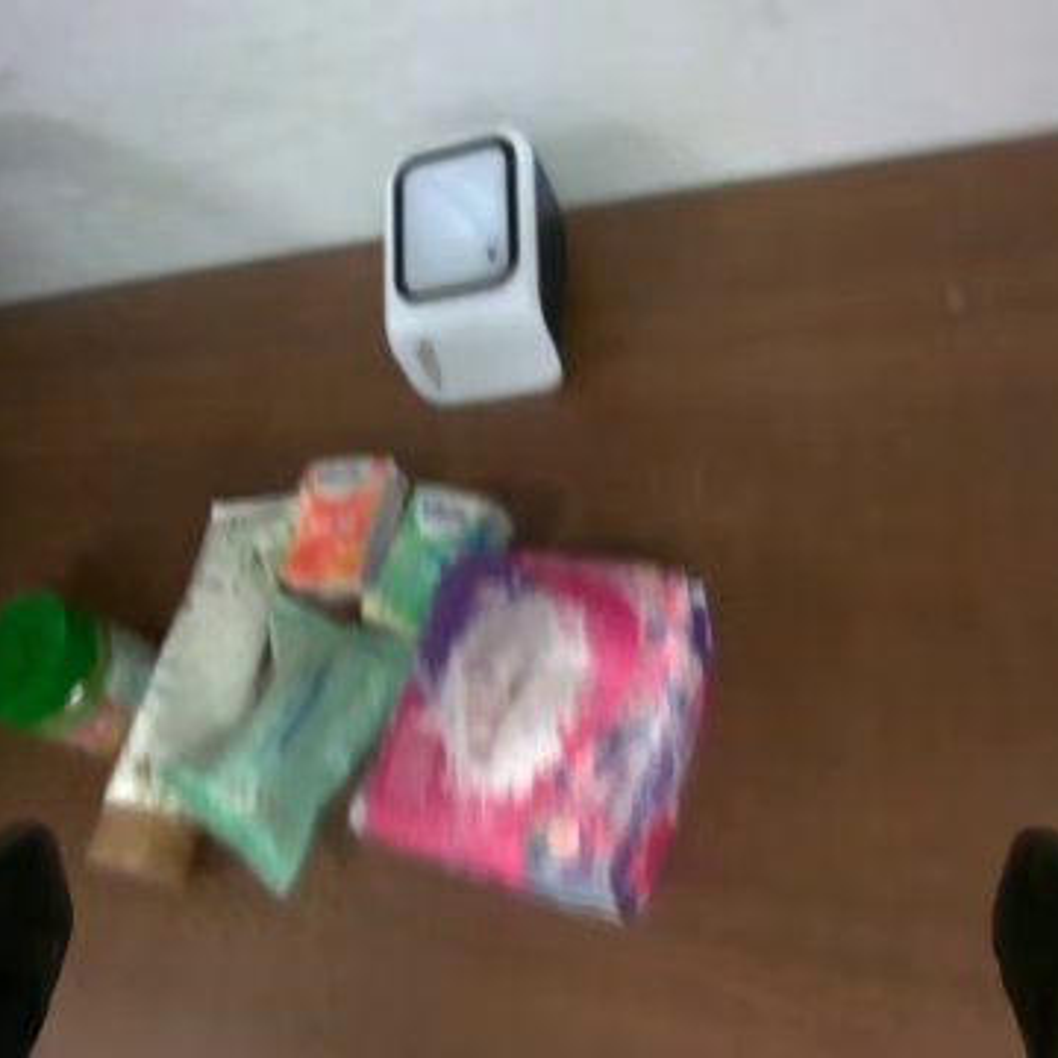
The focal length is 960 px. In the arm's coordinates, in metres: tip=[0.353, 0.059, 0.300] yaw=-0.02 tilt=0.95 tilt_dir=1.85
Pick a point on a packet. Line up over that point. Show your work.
Packet: at (257, 789)
Spot straight below the gripper: (844, 970)
Offset right in the image ≈ -0.246 m
Offset up in the image ≈ 0.074 m
Image right, in the arm's axes = (cos(yaw), sin(yaw)) = (cos(-0.02), sin(-0.02)) = (1.000, -0.020)
Image up, in the arm's axes = (-sin(yaw), cos(yaw)) = (0.020, 1.000)
Move = offset right × image right + offset up × image up = -0.246 × (1.000, -0.020) + 0.074 × (0.020, 1.000) = (-0.245, 0.079) m
Target = tip + move = (0.353, 0.059) + (-0.245, 0.079) = (0.108, 0.138) m
Distance to move = √((-0.245)² + 0.079²) = 0.257 m
Lined up before moving (within 0.02 m)? 0.257 ≥ 0.02, so no
